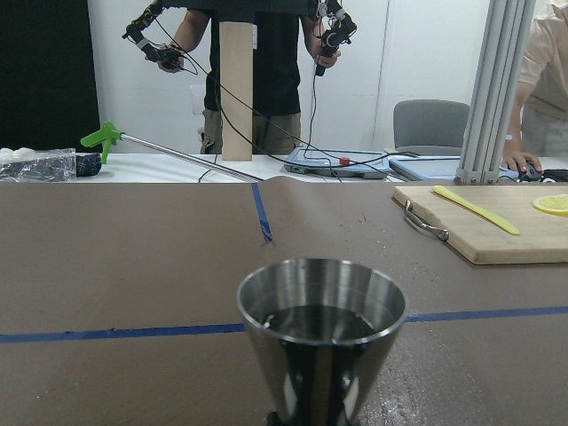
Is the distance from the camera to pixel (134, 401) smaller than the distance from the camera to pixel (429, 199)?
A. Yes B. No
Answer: A. Yes
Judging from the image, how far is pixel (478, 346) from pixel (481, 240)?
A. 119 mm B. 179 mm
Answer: B. 179 mm
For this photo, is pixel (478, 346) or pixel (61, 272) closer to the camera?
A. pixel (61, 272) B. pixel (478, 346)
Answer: B. pixel (478, 346)
